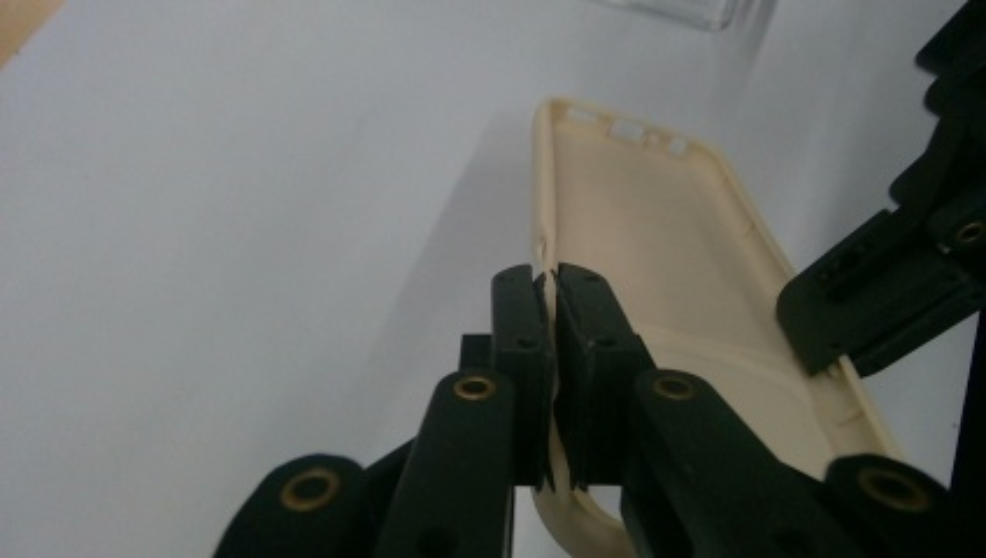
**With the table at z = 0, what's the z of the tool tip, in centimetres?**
around 9.8 centimeters

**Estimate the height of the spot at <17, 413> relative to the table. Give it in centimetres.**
around 0.0 centimeters

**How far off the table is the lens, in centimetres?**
around 20.9 centimeters

